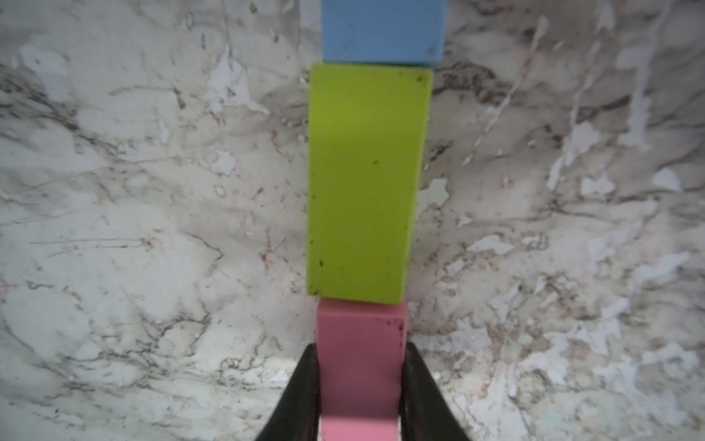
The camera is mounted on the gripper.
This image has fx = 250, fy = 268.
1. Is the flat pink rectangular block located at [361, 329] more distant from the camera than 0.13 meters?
No.
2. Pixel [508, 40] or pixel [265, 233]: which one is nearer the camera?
Pixel [508, 40].
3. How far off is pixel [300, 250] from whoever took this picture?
0.089 meters.
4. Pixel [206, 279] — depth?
0.095 meters.
